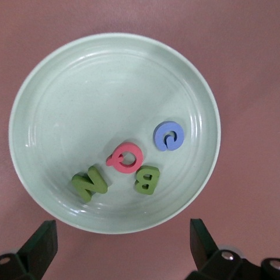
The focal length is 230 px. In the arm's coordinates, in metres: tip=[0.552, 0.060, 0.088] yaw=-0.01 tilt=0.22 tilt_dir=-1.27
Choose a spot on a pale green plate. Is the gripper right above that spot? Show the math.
Pale green plate: at (114, 133)
Where the gripper would land: (122, 173)
Offset right in the picture ≈ -0.006 m
Offset up in the picture ≈ 0.042 m
Picture right, in the arm's axes = (cos(yaw), sin(yaw)) = (cos(-0.01), sin(-0.01)) = (1.000, -0.010)
Picture up, in the arm's axes = (-sin(yaw), cos(yaw)) = (0.010, 1.000)
Move = offset right × picture right + offset up × picture up = -0.006 × (1.000, -0.010) + 0.042 × (0.010, 1.000) = (-0.006, 0.042) m
Goal = tip + move = (0.552, 0.060) + (-0.006, 0.042) = (0.546, 0.102) m
Length of the move = √((-0.006)² + 0.042²) = 0.042 m
Lined up (within 0.02 m)? 0.042 ≥ 0.02, so no
